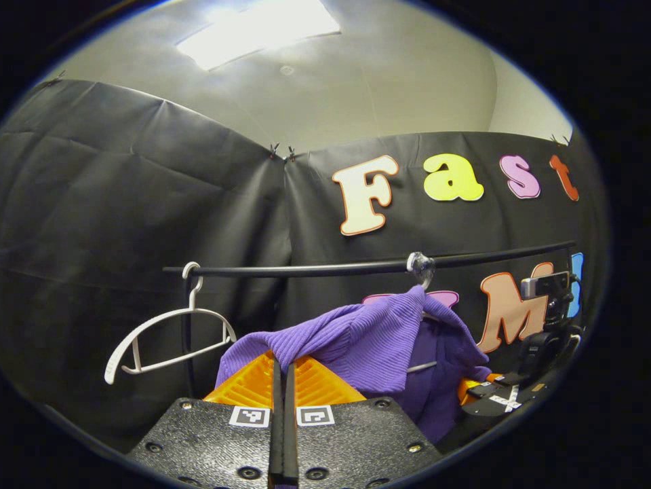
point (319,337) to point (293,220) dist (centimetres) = 75
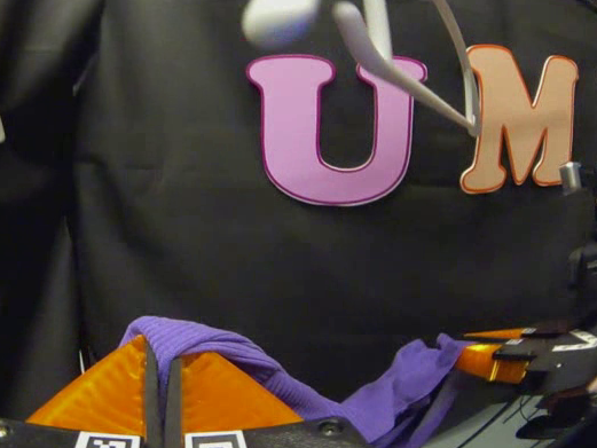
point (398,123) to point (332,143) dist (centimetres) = 12
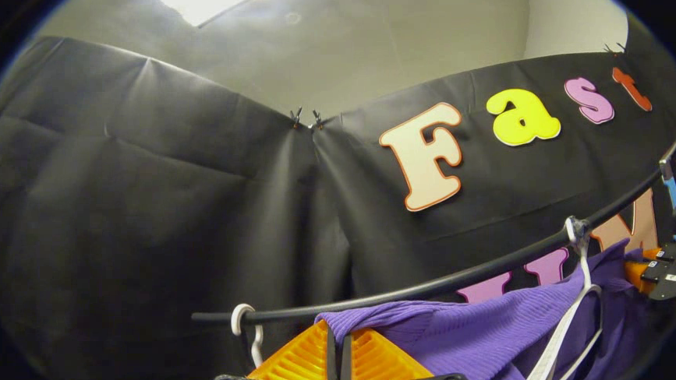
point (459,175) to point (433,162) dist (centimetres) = 8
